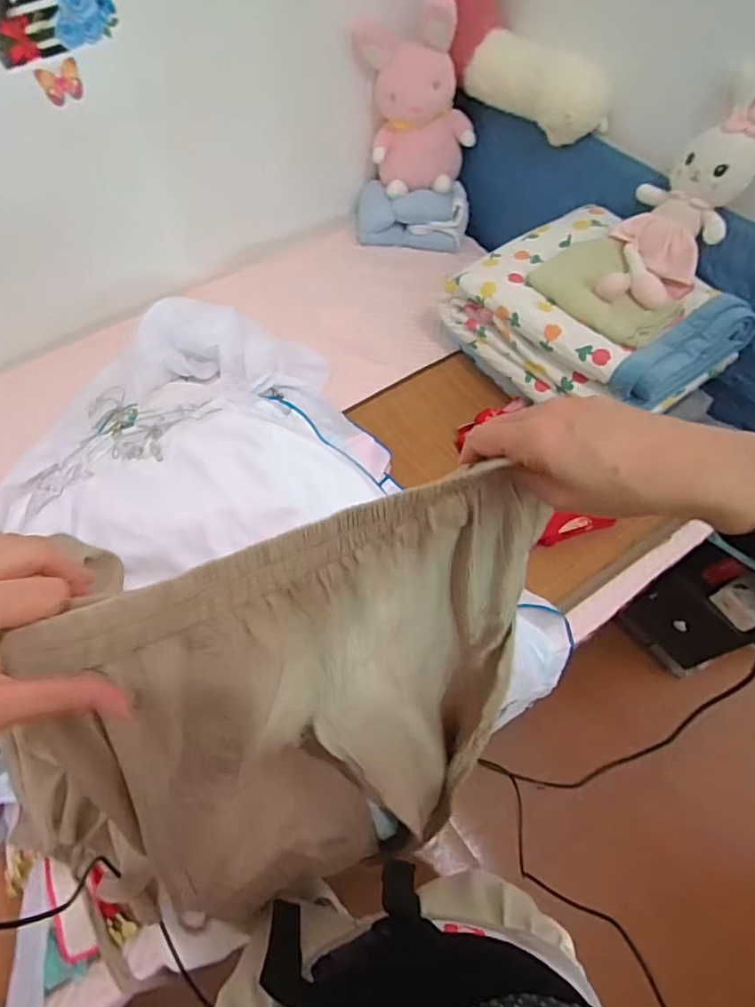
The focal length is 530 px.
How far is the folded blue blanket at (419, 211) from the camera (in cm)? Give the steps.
Edge pixels: (356, 215), (469, 216)
Physical size ~ 29.1 cm
Apparent size = sqrt((469 - 356)**2 + (216 - 215)**2) = 113 px
Depth = focal length * physical size / apparent size = 530 * 29.1 / 113 = 136.5 cm
